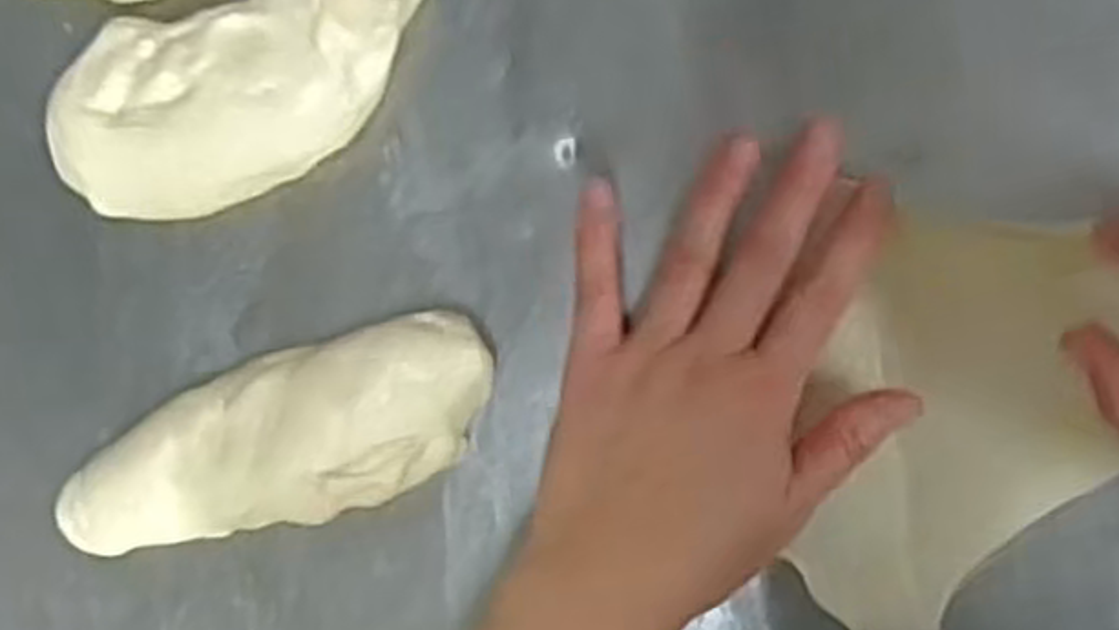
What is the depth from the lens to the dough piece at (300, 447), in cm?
46.2
